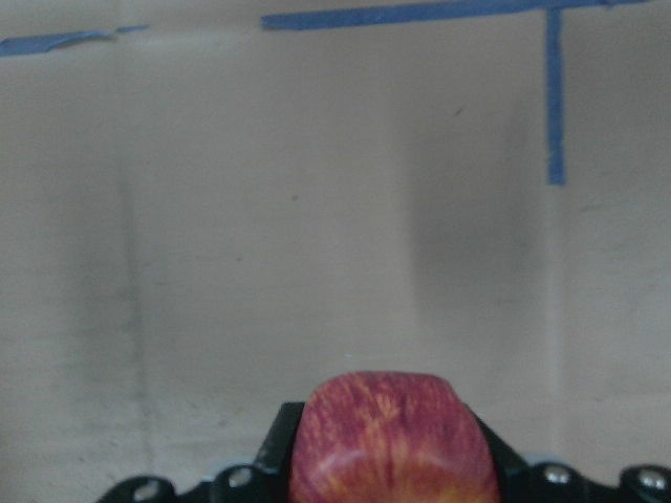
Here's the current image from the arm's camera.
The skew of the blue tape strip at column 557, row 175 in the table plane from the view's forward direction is 1 deg.
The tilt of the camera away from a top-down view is 4 deg.
